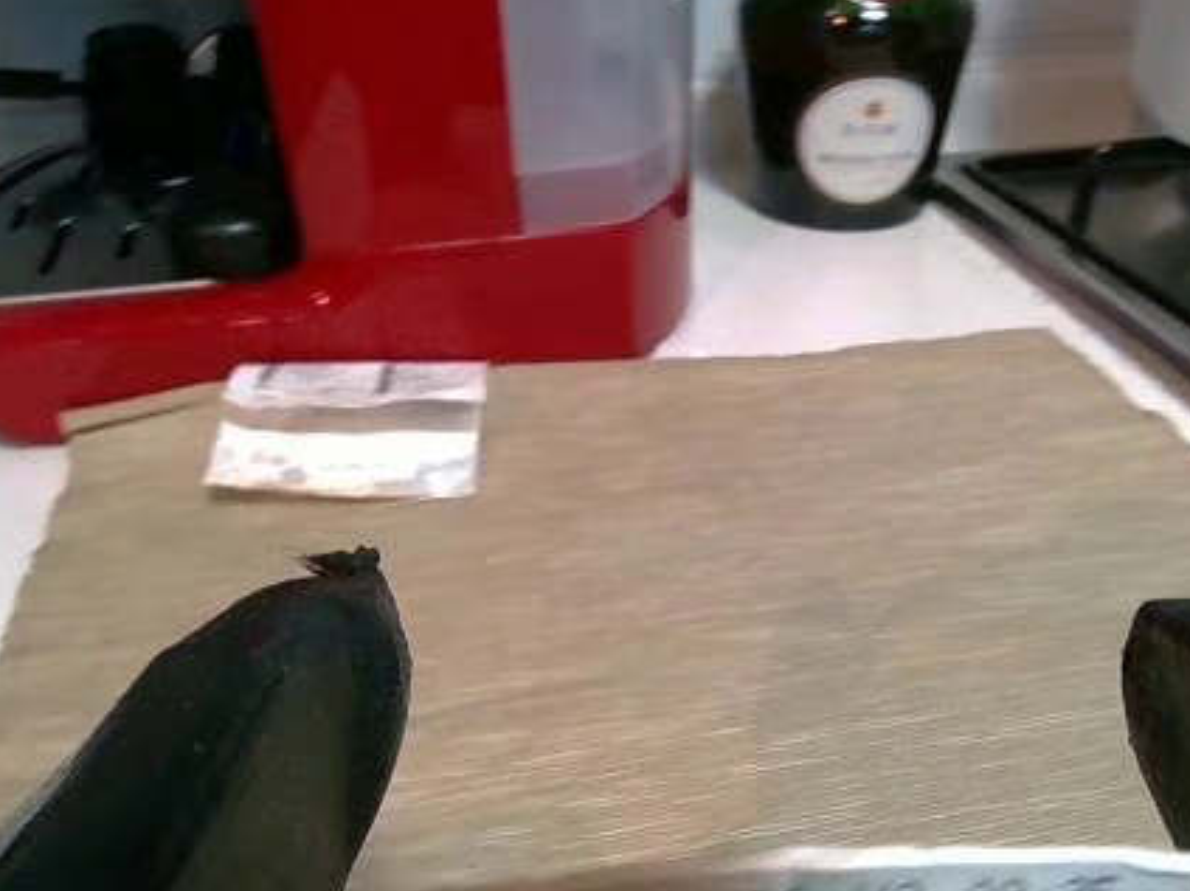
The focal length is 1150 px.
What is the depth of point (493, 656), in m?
0.264
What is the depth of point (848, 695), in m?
0.254
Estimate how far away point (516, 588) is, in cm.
28.5
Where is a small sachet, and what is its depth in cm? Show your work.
Location: (344, 431)
Opposite edges: (218, 431), (482, 431)
Apparent span = 482 - 218 = 264 px
Real span ≈ 7.4 cm
Depth = focal length * real span / apparent span = 1150 * 7.4 / 264 = 32.2 cm
